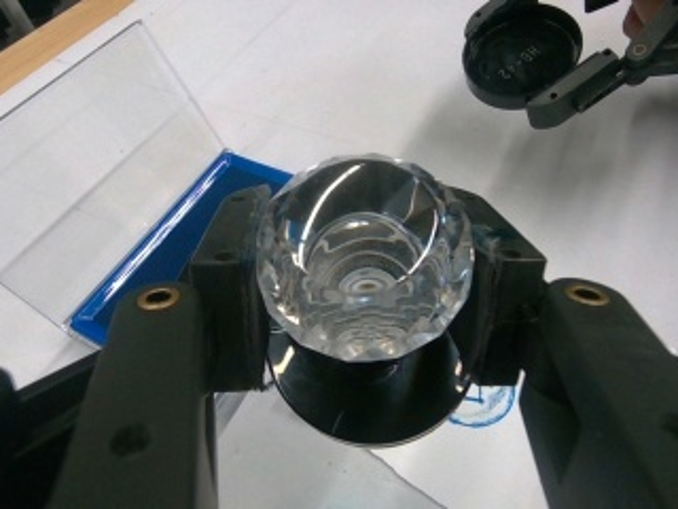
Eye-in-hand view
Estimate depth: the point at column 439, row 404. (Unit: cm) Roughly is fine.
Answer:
10
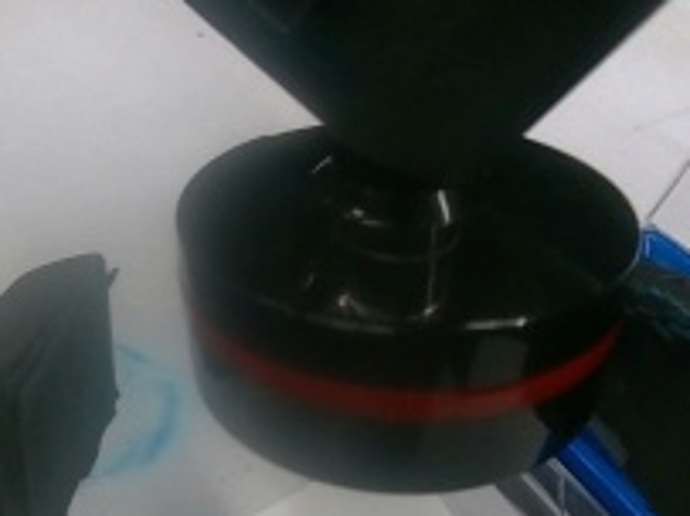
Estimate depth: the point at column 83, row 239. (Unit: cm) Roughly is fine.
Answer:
23
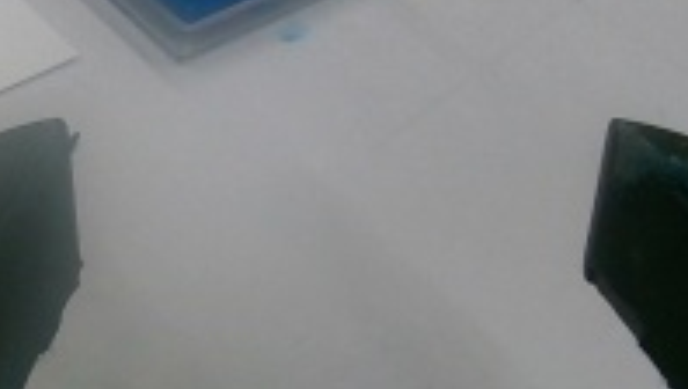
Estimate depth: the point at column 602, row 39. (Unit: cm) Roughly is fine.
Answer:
28
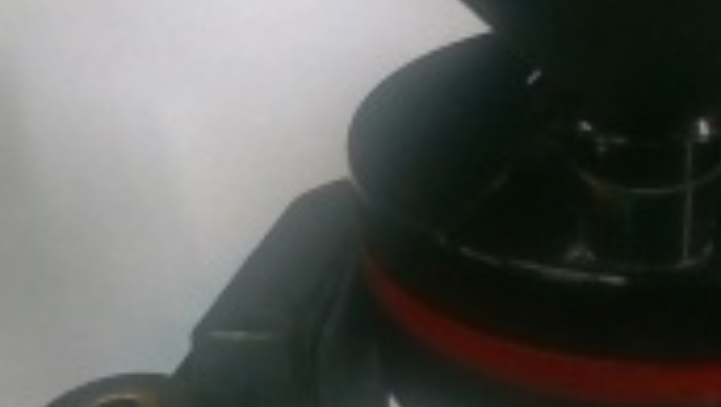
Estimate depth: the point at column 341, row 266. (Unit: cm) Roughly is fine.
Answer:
8
